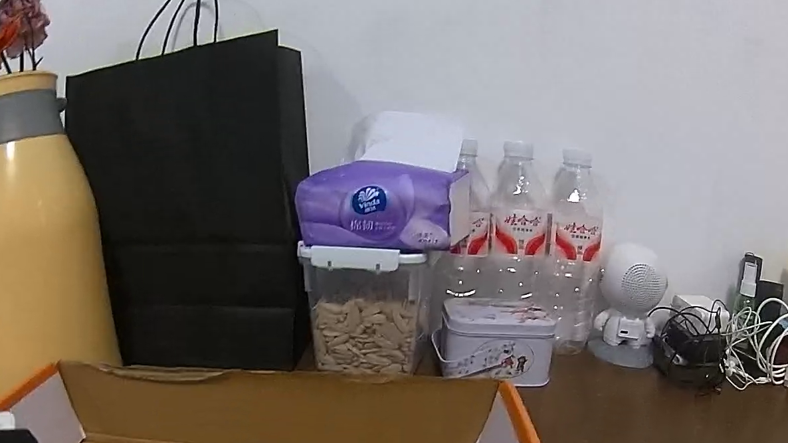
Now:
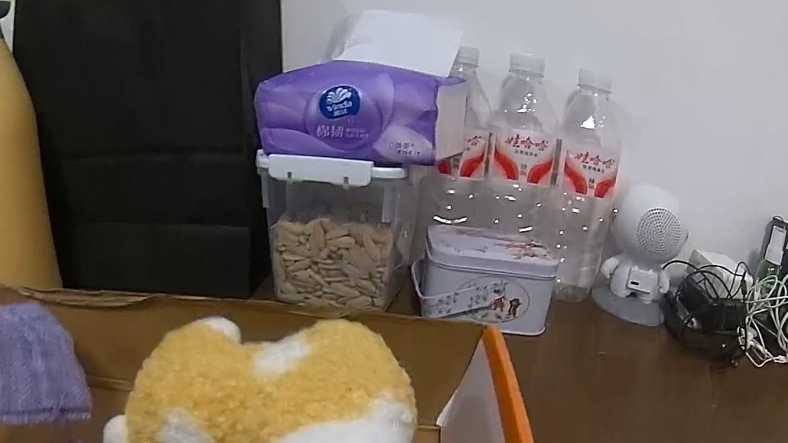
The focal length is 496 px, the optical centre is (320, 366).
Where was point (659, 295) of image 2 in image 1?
[647, 339]
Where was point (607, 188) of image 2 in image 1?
[593, 252]
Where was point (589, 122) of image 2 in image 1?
[574, 196]
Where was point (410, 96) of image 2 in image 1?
[427, 193]
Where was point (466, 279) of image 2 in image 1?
[480, 343]
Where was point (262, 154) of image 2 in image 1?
[303, 245]
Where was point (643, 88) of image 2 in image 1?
[620, 157]
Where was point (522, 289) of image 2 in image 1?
[527, 348]
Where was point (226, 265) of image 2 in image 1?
[272, 342]
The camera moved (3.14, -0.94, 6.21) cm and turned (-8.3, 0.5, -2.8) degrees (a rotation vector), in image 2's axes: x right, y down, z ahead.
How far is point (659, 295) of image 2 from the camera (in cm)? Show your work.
Same point in image 1: (647, 339)
Lens distortion: too large to triangulate
Depth ≈ 41.6 cm
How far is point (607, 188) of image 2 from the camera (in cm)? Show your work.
Same point in image 1: (593, 252)
Lens distortion: too large to triangulate
Depth ≈ 36.9 cm
